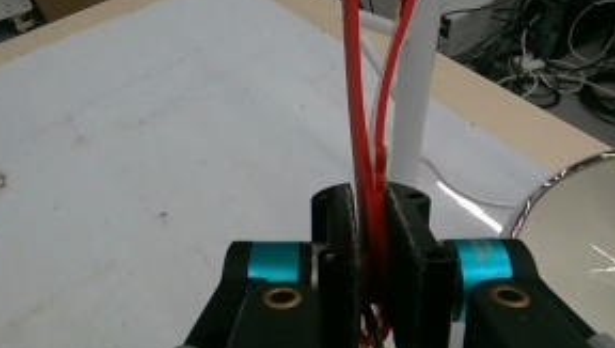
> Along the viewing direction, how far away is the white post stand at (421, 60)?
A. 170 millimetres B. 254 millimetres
B
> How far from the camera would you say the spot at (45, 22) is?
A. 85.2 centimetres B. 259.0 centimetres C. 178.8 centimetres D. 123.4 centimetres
C
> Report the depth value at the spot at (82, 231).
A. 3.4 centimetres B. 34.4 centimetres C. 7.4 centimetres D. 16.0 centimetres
B
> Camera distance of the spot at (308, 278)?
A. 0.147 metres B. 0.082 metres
B
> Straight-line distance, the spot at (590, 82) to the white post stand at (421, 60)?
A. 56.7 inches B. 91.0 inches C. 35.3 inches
A
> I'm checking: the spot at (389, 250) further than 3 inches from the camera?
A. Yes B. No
A
